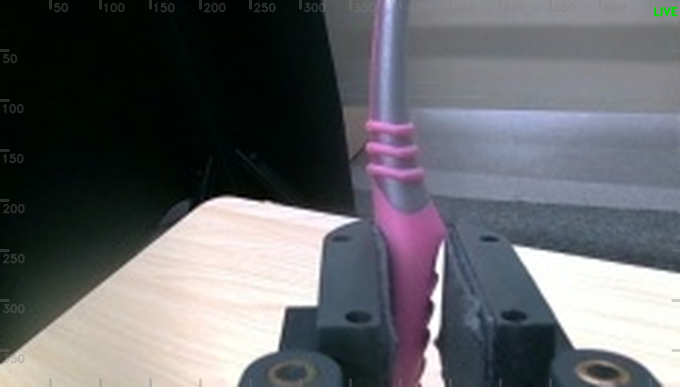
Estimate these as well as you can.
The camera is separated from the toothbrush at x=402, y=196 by 0.1 m.
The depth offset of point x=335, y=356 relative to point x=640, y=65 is -1.2 m.
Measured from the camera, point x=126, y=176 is 1.3 m away.
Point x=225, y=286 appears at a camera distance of 0.5 m.
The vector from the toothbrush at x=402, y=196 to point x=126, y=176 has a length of 1.3 m.
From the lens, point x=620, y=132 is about 1.4 m away.
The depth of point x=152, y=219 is 1.4 m.
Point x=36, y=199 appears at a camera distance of 1.1 m.
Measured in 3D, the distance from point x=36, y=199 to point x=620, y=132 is 1.2 m.
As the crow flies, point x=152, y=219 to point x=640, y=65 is 1.1 m.
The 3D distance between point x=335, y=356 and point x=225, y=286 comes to 0.4 m.
